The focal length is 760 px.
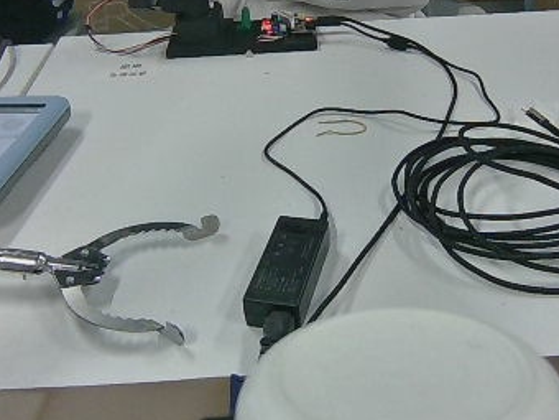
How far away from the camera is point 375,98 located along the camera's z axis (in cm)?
87.8

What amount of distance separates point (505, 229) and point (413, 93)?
10.58 inches

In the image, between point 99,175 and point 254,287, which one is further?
point 99,175

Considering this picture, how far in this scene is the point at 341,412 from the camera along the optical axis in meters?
0.12

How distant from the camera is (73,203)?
0.76 metres

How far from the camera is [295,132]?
2.729ft

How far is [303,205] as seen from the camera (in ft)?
2.38

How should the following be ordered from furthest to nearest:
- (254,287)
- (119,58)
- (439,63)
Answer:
(119,58), (439,63), (254,287)

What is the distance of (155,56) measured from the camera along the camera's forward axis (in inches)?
39.61

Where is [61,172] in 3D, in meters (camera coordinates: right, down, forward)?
(-0.222, -0.039, 0.805)

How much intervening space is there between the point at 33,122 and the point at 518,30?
616 mm

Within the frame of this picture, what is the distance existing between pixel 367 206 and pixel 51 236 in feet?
0.95

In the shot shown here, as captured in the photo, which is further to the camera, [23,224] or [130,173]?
[130,173]

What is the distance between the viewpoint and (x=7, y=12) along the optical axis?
1.30 metres

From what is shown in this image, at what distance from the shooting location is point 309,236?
25.21 inches

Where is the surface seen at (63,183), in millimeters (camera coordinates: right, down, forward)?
(-216, -27, 788)

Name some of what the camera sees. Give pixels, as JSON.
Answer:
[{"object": "coiled black cable", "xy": [520, 210]}]

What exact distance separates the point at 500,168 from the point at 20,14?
917 millimetres
